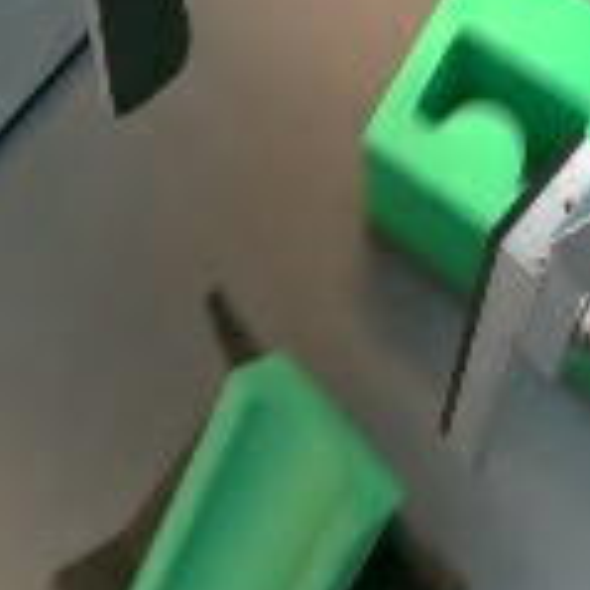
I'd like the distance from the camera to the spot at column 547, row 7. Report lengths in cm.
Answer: Approximately 33.7cm
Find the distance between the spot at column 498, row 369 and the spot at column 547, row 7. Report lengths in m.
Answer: Approximately 0.249m
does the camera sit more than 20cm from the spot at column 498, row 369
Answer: No
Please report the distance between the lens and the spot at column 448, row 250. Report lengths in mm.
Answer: Approximately 340mm
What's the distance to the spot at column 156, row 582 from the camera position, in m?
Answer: Approximately 0.274m
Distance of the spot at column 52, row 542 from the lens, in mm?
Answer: Approximately 336mm
